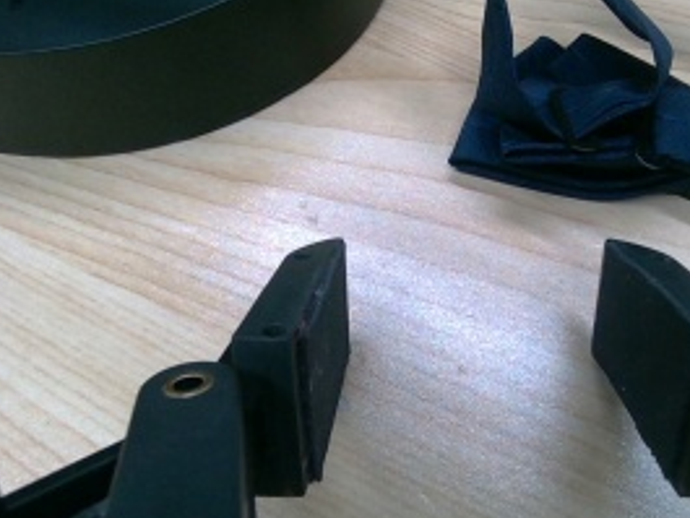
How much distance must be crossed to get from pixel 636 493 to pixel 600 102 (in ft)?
0.24

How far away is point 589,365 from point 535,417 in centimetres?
1.5

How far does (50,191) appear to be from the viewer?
0.453 feet

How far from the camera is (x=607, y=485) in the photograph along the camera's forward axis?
0.09m

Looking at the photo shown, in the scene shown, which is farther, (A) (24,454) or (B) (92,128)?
(B) (92,128)

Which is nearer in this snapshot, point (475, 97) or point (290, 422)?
point (290, 422)

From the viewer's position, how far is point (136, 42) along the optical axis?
4.55 inches

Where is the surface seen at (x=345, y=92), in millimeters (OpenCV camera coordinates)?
(1, -42, 144)

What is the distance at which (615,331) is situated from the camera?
85mm

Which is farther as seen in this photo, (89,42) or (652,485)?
(89,42)

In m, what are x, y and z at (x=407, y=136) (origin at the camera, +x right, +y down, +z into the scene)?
(0.015, -0.029, 0.134)

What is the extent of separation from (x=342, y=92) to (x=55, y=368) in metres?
0.09

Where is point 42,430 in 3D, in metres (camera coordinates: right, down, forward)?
(-0.053, 0.031, 0.109)

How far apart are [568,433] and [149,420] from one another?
70 millimetres

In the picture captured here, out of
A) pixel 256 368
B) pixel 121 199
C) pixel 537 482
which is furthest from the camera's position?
pixel 121 199

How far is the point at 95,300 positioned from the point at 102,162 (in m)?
0.04

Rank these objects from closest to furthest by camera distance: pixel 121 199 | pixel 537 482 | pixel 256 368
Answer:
pixel 256 368, pixel 537 482, pixel 121 199

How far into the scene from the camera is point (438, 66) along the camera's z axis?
14.6 centimetres

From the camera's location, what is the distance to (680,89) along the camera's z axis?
105 millimetres

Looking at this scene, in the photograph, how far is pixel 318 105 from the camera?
143mm

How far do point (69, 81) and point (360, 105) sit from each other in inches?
2.43

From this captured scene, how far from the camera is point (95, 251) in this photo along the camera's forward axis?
0.13m

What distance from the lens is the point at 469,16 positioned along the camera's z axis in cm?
15.4
